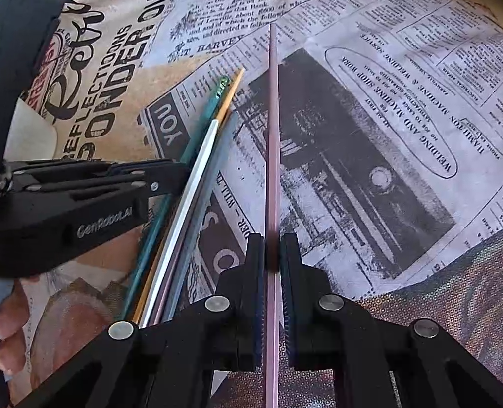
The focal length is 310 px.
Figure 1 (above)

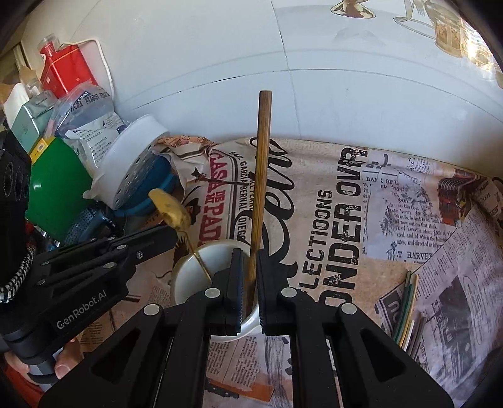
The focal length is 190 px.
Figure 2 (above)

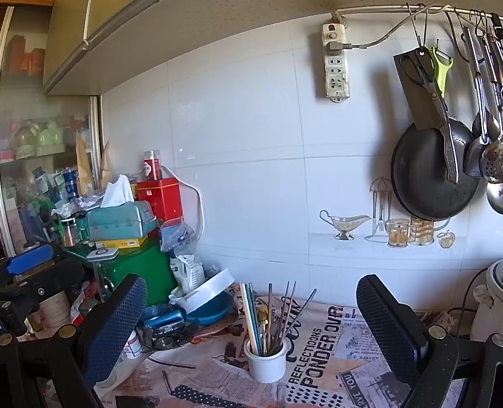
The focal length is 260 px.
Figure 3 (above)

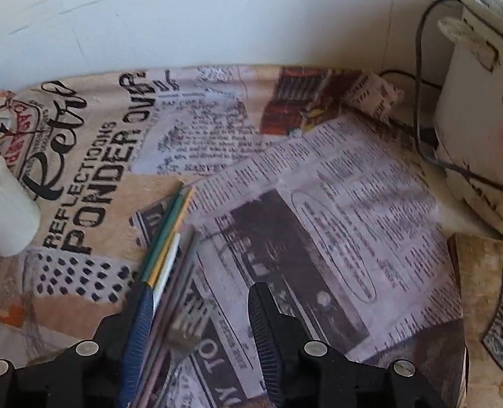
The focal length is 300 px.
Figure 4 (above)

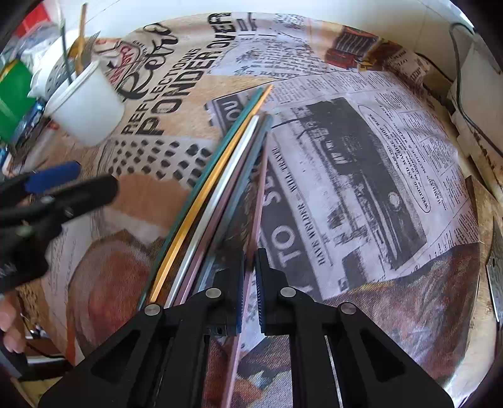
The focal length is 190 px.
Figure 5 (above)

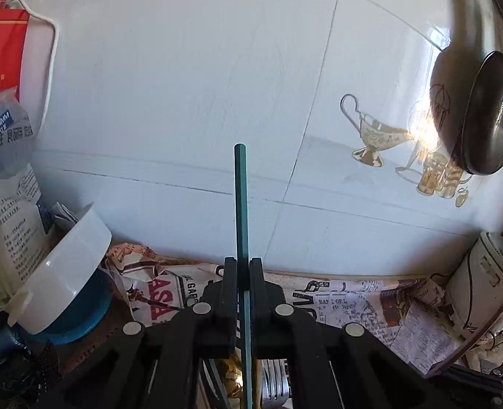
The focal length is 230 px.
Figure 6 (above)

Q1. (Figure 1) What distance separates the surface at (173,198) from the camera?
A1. approx. 20 cm

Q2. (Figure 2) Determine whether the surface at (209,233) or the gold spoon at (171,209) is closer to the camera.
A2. the gold spoon at (171,209)

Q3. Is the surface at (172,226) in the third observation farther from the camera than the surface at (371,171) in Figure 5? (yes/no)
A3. yes

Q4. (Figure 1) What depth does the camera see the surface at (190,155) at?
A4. approx. 21 cm

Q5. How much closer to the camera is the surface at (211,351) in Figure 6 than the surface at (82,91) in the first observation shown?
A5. 24 cm

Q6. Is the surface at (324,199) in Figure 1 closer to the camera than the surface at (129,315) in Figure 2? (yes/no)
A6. yes

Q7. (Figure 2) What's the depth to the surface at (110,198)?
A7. approx. 26 cm

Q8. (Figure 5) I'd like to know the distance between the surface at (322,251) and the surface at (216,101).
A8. approx. 18 cm

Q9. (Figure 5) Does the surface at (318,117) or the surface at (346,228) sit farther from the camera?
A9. the surface at (318,117)

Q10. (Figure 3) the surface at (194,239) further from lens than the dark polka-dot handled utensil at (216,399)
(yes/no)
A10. yes

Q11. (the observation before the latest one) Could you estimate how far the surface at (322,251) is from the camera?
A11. approx. 13 cm

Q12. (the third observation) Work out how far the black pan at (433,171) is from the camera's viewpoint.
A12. approx. 44 cm

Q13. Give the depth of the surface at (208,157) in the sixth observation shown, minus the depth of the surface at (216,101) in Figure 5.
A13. 8 cm

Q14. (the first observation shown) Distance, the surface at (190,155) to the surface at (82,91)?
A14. approx. 21 cm

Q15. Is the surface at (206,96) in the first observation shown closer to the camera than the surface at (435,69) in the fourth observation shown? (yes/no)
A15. yes

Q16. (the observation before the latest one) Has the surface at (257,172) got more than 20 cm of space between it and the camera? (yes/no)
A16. no

